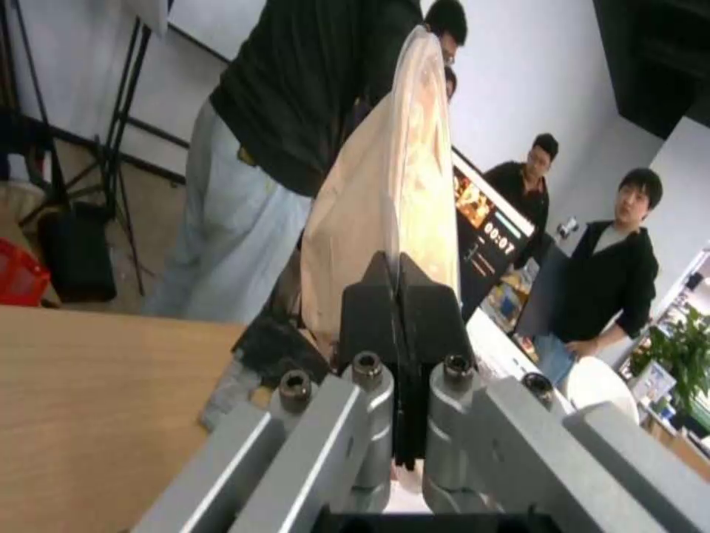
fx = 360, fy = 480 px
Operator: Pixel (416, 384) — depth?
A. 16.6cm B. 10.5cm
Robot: B.
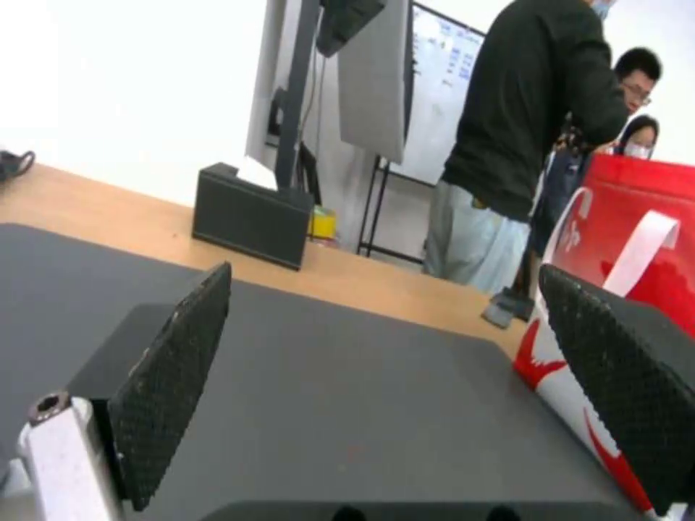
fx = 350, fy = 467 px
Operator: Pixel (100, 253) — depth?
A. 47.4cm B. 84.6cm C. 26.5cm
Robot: A.
